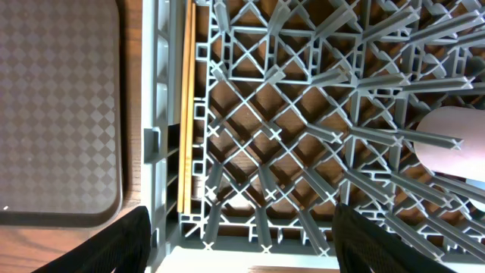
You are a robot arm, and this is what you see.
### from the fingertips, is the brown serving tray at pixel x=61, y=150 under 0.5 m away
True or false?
true

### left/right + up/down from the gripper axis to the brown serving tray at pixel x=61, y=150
0.223 m left, 0.072 m down

